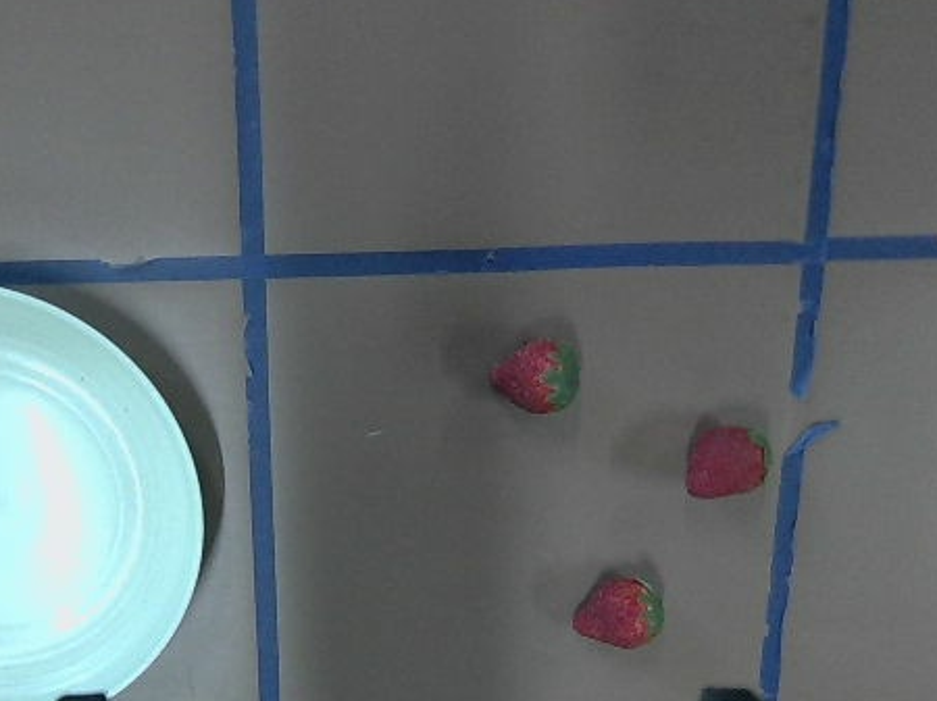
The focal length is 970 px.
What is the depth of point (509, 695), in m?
0.47
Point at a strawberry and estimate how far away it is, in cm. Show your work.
Location: (538, 377)
Edge pixels: (514, 403), (572, 345)
Size in the image = √((572 - 514)² + (403 - 345)²) = 82 px
Physical size ≈ 3.4 cm
Depth = focal length · physical size / size in the image = 970 · 3.4 / 82 = 40.2 cm
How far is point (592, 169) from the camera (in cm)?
40.8
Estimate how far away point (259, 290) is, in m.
0.42
